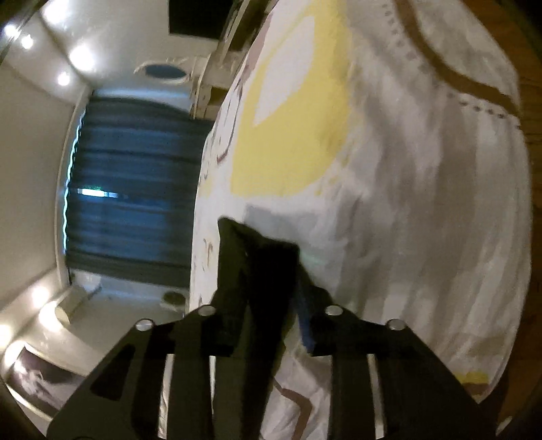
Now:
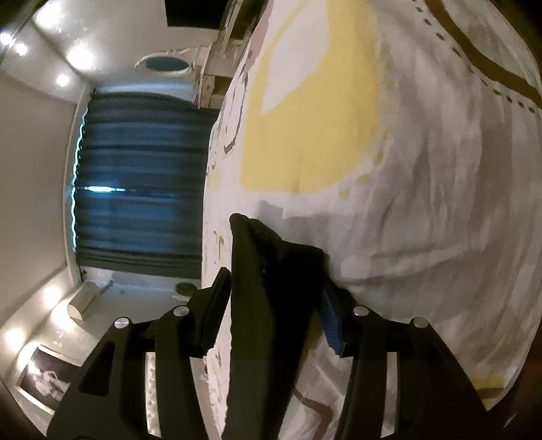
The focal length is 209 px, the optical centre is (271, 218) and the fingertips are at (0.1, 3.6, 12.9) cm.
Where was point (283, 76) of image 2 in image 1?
[272, 91]
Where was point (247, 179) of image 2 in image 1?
[237, 187]
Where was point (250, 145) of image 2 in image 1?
[241, 154]
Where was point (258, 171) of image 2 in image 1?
[246, 176]
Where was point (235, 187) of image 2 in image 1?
[225, 195]
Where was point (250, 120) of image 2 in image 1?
[243, 131]
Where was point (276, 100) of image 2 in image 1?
[267, 113]
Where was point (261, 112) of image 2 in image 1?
[253, 124]
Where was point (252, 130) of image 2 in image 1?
[243, 141]
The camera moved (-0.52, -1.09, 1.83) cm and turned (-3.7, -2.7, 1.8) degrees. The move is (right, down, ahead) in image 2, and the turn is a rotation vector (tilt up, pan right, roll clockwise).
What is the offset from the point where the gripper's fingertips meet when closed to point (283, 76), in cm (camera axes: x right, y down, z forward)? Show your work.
In image 1: (272, 91)
Lens distortion: too large to triangulate
Depth ≈ 16.7 cm
Right of the camera ≈ 1.2 cm
Down from the camera ≈ -13.7 cm
From the fingertips = (right, down, depth) − fingertips = (1.2, -13.7, 16.7) − (0.1, 3.6, 12.9) = (1.1, -17.3, 3.8) cm
If I closed now, would that point be between the fingertips? no
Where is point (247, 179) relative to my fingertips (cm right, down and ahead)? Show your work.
In image 1: (237, 187)
Lens distortion: small
Without the rotation = (237, 187) rotated by (3.7, 2.7, -1.8) degrees = (246, 174)
Shift in y = 174 − 179 = -5 px, too small to triangulate
Depth ≈ 26.0 cm
Right of the camera = (x − centre x) × depth / focal length = (247 − 271) × 26.0 / 209 = -3.0 cm
Down from the camera = (y − centre y) × depth / focal length = (179 − 218) × 26.0 / 209 = -4.9 cm
From the fingertips = (right, down, depth) − fingertips = (-3.0, -4.9, 26.0) − (0.1, 3.6, 12.9) = (-3.1, -8.5, 13.1) cm
If I closed now, would that point be between the fingertips? no
